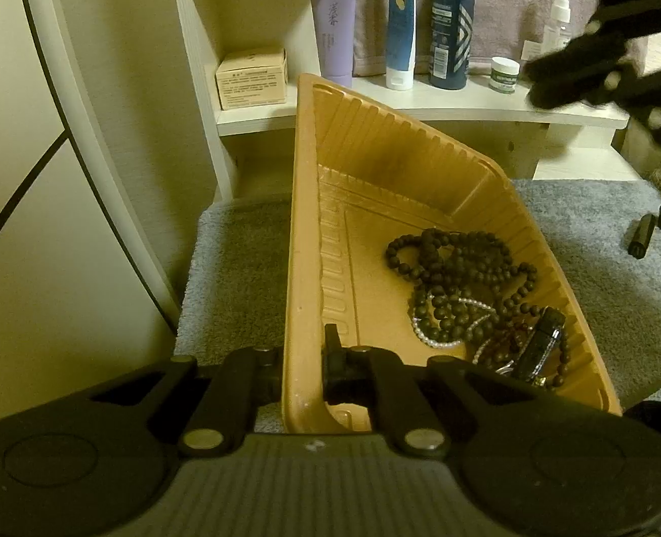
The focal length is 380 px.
From the viewpoint, the surface at <385, 83> is farther than the surface at <435, 275> by approximately nine centimetres.
Between the surface at <435, 275> and the surface at <242, 296>, the distance is fifteen centimetres.
Seen from the camera, the purple tube at <336, 28> lies at a depth of twenty-seven centimetres.
The camera sees the surface at <347, 297> at a depth of twenty-two centimetres.
Relative to the camera, the surface at <242, 296> sits at a depth of twenty-nine centimetres.
Depth-wise, the surface at <224, 196> exceeds the surface at <445, 39> by seven centimetres.
